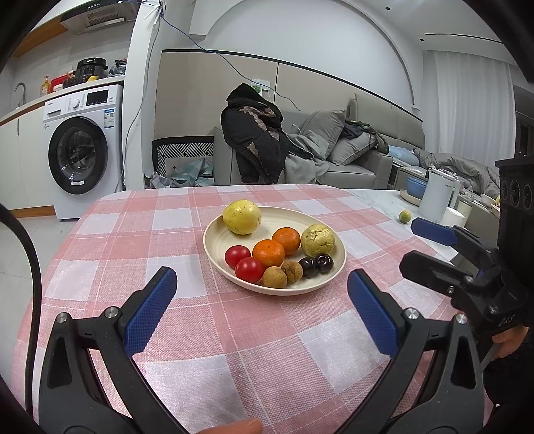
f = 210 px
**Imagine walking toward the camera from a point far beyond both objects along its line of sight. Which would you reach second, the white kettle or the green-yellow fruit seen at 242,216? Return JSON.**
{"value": "the green-yellow fruit"}

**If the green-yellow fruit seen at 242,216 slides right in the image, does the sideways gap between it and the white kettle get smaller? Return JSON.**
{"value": "yes"}

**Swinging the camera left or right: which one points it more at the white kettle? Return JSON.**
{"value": "right"}

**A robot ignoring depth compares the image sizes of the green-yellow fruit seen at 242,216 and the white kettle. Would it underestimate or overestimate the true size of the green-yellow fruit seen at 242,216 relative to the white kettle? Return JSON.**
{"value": "overestimate"}

